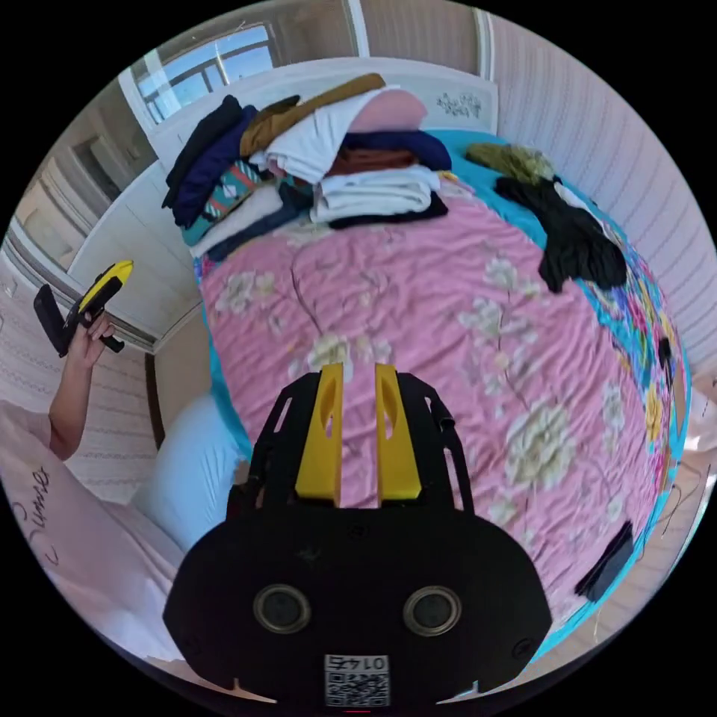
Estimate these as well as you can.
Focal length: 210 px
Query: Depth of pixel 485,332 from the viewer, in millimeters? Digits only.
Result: 336
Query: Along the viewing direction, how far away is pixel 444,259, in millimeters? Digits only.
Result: 385
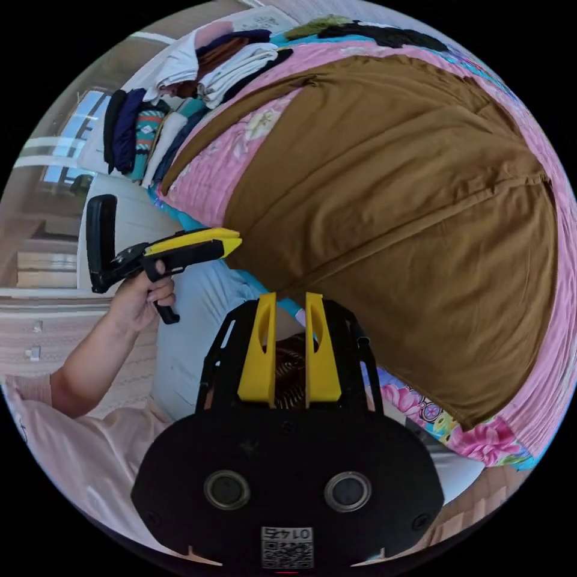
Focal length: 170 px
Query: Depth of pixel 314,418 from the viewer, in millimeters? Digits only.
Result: 46
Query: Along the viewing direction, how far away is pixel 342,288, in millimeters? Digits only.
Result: 152
